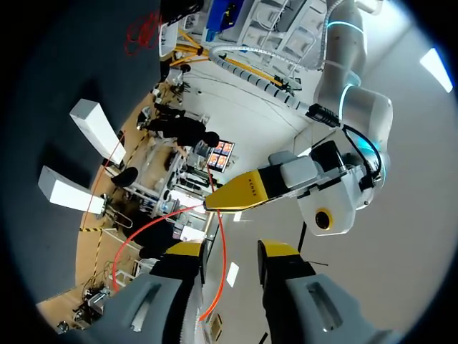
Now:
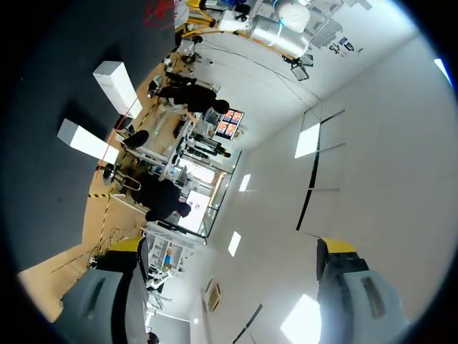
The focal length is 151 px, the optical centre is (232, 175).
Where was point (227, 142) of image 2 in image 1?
[218, 174]
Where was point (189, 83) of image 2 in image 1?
[177, 116]
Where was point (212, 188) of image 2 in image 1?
[206, 219]
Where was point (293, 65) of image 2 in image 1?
[281, 91]
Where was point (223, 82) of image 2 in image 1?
[213, 112]
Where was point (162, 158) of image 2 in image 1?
[154, 194]
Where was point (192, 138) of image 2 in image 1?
[183, 172]
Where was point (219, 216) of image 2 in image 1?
[215, 247]
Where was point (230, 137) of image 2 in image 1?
[221, 170]
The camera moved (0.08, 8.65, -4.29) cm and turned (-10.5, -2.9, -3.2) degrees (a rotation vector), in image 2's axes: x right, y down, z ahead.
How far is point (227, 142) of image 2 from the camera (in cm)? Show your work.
In image 1: (218, 174)
Lens distortion: small
Corrected for the turn = (218, 174) rotated by (10.5, 2.9, 3.2) degrees = (226, 145)
Disparity in y = 145 - 142 = 3 px, too small to triangulate
Estimated depth: about 623.8 cm
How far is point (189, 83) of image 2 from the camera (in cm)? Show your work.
In image 1: (177, 116)
Lens distortion: too large to triangulate
Estimated depth: about 154.4 cm
